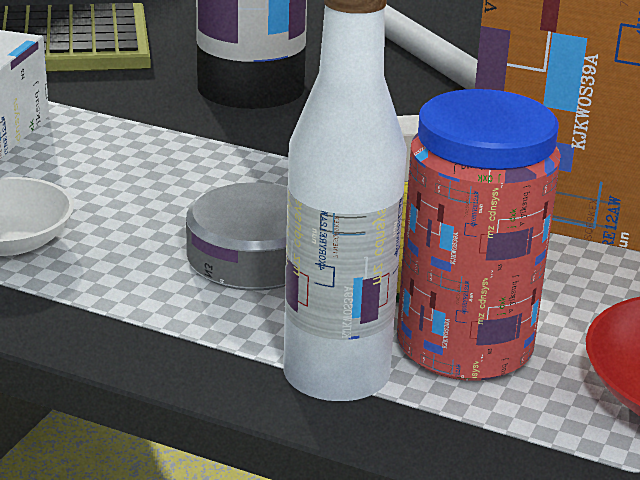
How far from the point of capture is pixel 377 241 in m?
0.666

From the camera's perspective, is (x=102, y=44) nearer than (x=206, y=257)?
No

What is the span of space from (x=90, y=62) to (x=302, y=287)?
0.480m

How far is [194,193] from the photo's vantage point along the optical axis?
2.996ft

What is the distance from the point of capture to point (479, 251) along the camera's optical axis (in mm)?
683

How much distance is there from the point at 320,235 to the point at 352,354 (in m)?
0.073

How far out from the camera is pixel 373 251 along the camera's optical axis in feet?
2.191

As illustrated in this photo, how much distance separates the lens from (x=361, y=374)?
704 mm

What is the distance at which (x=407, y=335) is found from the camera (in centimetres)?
73.4

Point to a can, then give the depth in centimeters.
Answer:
(239,236), 79.2 centimeters

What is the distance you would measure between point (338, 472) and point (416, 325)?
0.323 ft

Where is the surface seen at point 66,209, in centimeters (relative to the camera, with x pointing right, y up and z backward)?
(-16.4, 2.0, -84.8)

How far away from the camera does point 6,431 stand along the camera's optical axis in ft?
6.345

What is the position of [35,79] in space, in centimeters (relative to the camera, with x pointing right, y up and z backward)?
(-21.3, 12.0, -98.2)

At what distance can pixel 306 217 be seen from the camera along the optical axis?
66.2 cm

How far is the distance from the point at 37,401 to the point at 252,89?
14.77 inches

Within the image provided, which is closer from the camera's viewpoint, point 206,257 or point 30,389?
point 30,389

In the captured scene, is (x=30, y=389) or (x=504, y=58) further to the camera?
(x=504, y=58)
